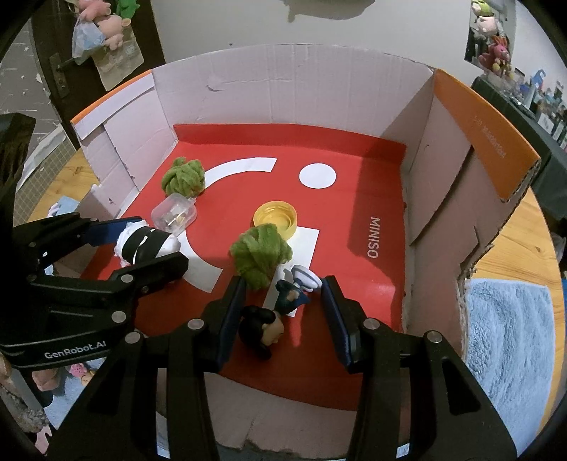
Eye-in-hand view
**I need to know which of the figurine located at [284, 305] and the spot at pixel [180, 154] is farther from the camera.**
spot at pixel [180, 154]

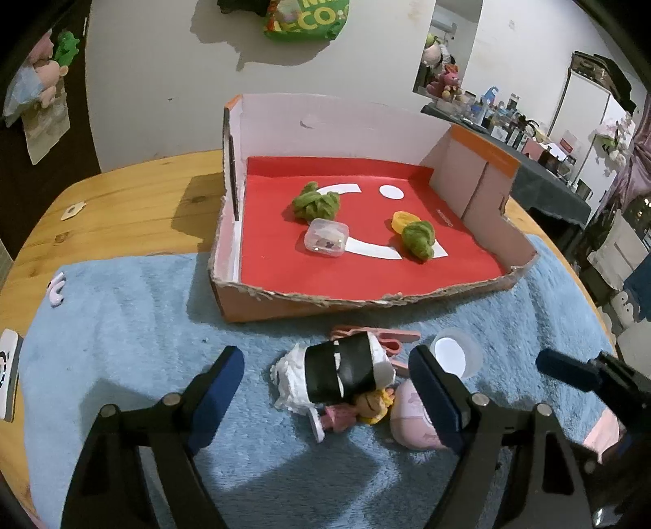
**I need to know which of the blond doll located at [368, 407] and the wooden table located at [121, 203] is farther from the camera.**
wooden table

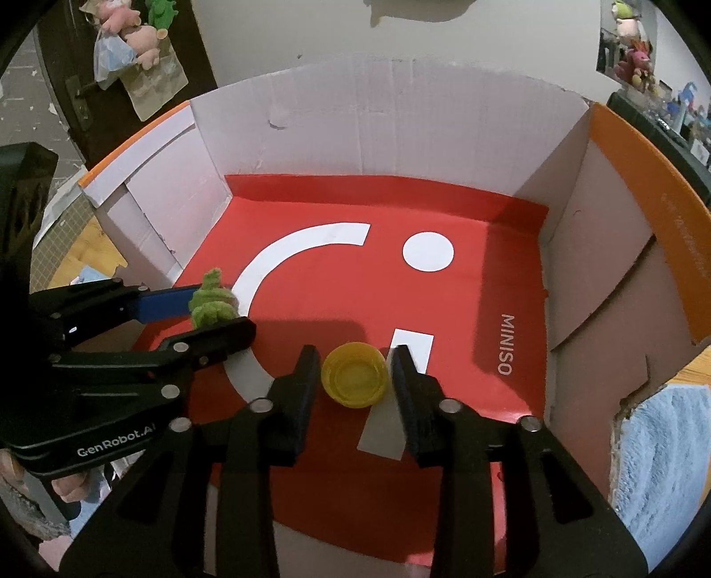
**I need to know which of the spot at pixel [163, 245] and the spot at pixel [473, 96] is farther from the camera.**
spot at pixel [163, 245]

